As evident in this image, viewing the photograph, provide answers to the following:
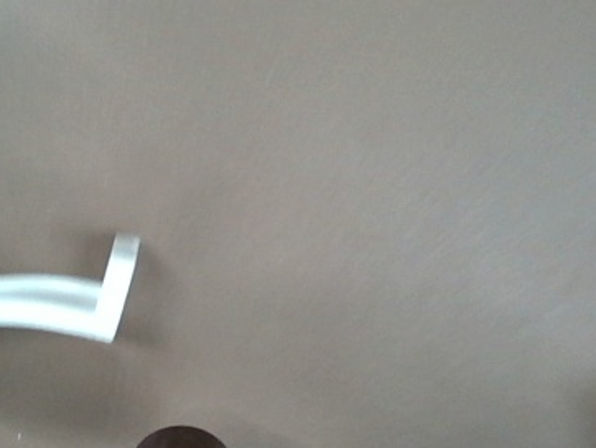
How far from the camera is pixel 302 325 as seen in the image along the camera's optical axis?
0.675ft

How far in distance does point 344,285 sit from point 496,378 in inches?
2.45

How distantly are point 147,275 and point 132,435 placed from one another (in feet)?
0.18

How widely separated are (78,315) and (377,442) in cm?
11.1

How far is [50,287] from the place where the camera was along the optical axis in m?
0.18

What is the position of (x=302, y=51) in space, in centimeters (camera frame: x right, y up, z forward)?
(0.1, 5.0, 19.6)

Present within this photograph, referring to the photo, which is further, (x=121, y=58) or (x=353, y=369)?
(x=353, y=369)

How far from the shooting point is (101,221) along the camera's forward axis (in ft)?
0.62

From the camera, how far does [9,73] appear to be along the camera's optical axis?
18.1cm

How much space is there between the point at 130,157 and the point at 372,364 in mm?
102

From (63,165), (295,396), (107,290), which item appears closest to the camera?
(107,290)

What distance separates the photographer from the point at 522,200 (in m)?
0.21

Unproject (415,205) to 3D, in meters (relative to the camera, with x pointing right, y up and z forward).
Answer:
(0.036, 0.005, 0.208)

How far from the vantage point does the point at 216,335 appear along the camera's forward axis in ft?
0.66

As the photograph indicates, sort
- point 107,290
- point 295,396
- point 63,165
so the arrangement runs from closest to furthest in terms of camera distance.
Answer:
point 107,290 → point 63,165 → point 295,396

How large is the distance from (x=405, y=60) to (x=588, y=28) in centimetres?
5.6

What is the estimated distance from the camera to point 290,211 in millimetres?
201

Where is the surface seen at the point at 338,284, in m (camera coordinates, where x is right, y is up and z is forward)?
(0.012, -0.019, 0.206)

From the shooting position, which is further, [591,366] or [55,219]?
[591,366]

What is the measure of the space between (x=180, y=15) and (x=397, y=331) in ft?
0.39

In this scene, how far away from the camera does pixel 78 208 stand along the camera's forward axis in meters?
0.19

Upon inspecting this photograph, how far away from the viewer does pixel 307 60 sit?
0.646ft

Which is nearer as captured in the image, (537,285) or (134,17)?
(134,17)
